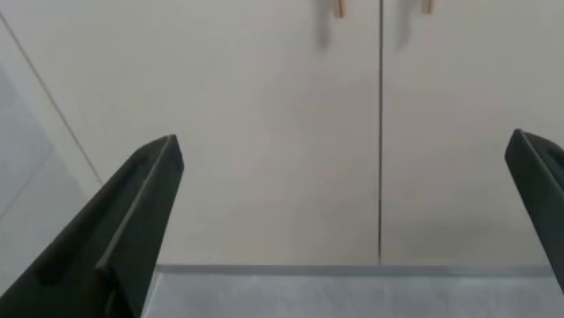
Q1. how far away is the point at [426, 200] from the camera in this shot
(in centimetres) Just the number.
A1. 59.3

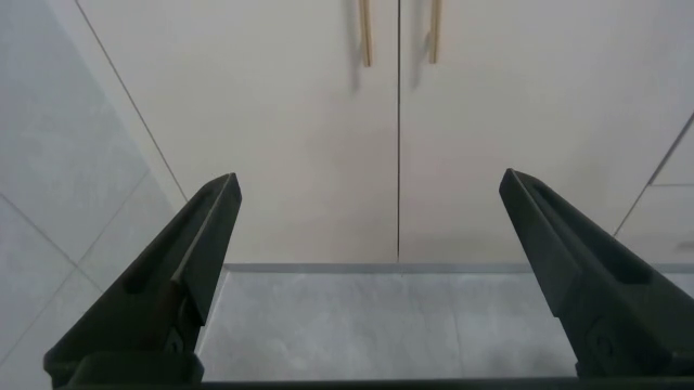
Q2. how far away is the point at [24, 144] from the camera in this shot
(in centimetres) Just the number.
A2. 40.2

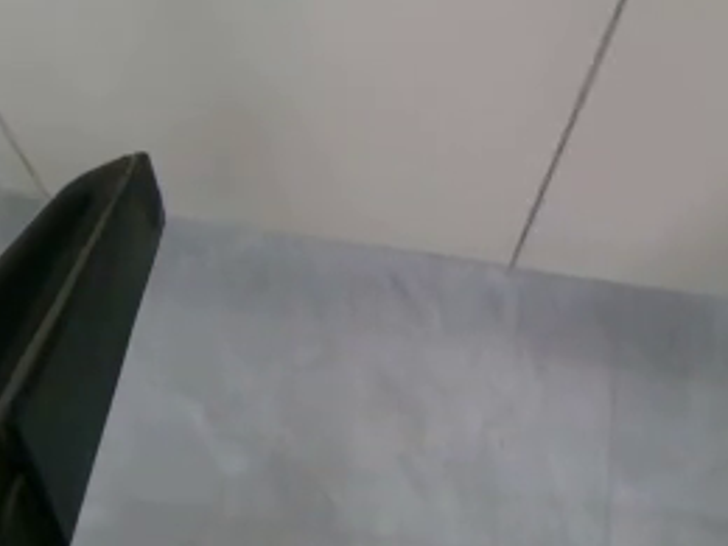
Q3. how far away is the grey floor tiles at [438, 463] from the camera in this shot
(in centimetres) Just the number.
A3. 83.0

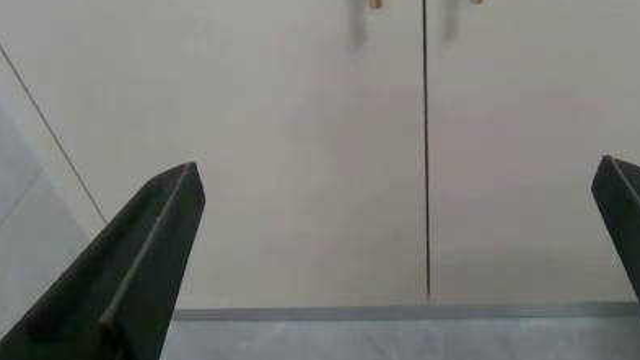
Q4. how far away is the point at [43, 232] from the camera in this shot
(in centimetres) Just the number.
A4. 61.3

